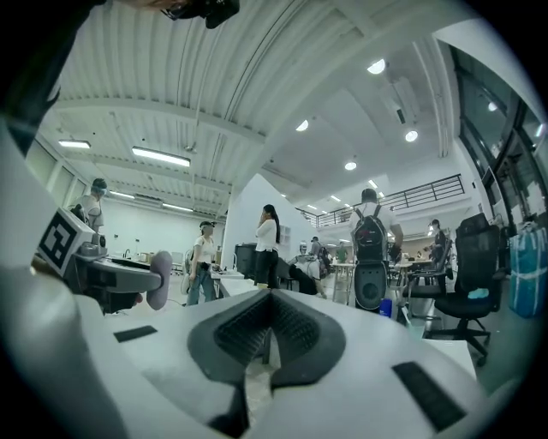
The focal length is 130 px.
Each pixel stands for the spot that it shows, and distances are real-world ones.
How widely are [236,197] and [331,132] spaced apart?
13.146 ft

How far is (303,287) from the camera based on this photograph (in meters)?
2.130

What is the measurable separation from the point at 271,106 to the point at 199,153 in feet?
4.863

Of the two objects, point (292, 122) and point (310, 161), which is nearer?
point (292, 122)

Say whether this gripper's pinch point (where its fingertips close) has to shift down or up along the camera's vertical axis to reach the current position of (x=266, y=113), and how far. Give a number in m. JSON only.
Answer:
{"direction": "up", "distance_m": 1.381}

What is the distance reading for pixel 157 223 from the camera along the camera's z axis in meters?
3.405

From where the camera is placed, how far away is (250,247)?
2211 millimetres

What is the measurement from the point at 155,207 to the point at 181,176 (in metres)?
2.163

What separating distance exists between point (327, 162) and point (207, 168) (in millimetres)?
4923

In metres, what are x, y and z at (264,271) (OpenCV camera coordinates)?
(-0.131, 0.614, 1.554)

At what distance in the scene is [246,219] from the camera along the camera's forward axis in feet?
9.454

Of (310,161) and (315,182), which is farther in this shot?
(315,182)

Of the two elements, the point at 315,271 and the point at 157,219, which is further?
the point at 157,219

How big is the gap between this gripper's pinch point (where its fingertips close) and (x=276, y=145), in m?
1.826

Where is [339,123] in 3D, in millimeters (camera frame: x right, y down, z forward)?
(2162, -3280, 3431)

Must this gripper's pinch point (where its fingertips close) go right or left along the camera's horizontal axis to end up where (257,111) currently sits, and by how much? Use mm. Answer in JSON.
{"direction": "left", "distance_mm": 201}

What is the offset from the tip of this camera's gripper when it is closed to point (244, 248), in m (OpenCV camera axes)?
(-0.538, 0.416, 2.170)

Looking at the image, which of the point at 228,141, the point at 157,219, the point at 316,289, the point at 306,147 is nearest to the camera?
the point at 228,141

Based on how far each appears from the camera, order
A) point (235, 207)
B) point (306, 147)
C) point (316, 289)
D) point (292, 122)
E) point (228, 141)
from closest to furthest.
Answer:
point (292, 122) < point (228, 141) < point (316, 289) < point (235, 207) < point (306, 147)

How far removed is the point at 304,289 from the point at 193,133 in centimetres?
310.8

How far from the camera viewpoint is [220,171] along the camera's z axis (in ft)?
8.195

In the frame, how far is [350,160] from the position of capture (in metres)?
4.935

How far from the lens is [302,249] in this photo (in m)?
4.353

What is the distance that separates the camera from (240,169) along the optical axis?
7.852 feet

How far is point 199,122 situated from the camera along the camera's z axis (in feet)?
4.007

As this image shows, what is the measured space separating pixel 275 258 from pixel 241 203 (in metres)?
1.684

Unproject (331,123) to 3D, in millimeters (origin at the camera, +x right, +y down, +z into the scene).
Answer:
(1890, -3283, 3454)
